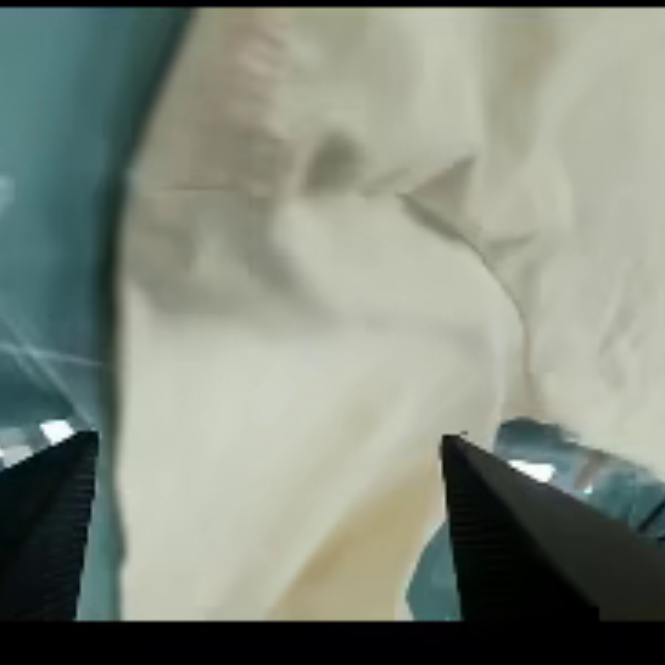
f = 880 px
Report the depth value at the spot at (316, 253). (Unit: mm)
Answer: 202
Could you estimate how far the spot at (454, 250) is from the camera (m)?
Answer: 0.240
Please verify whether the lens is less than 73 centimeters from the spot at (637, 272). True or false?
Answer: True
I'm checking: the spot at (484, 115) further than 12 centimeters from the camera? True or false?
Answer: True
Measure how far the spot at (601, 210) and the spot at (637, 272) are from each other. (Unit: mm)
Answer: 60
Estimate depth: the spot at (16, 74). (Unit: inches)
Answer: 5.5
